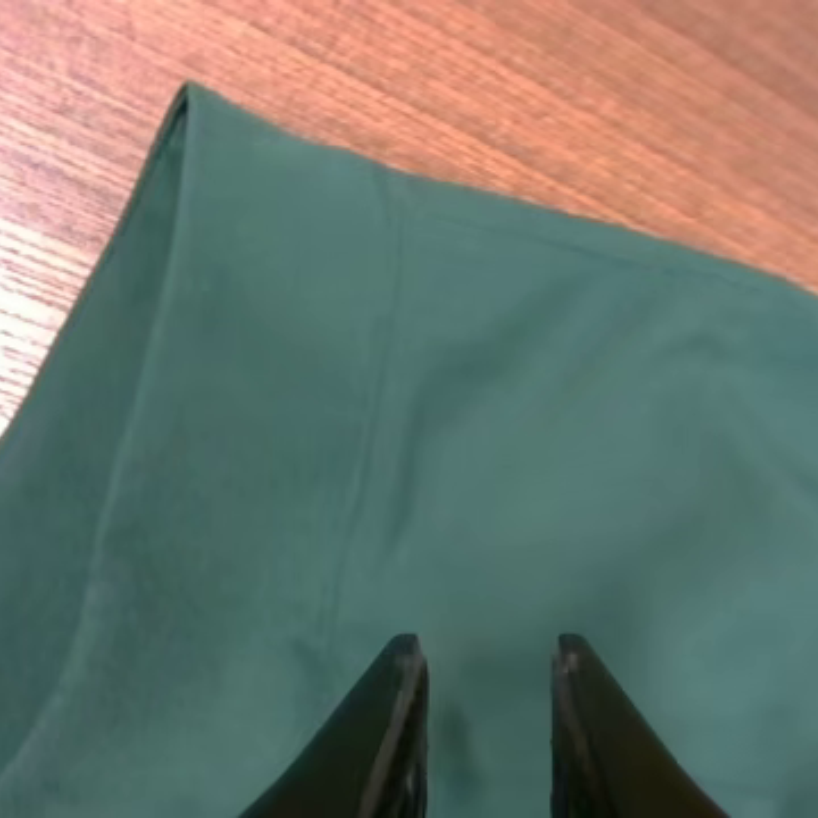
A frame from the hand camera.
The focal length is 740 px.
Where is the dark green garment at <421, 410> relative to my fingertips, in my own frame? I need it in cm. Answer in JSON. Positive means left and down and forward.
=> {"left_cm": 2, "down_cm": 0, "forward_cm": 7}
